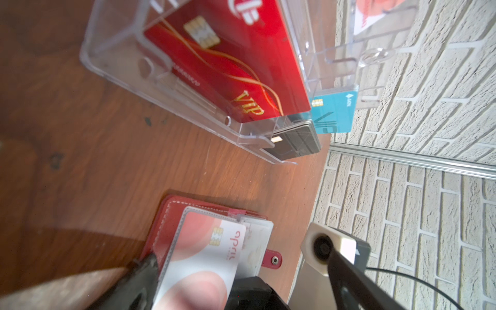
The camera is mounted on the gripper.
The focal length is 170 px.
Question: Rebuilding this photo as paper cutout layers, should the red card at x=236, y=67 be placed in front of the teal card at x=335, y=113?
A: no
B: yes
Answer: B

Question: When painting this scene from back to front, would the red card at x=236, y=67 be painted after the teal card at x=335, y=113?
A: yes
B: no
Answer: A

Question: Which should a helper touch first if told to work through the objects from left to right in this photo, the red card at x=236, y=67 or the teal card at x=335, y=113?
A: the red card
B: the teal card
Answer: A

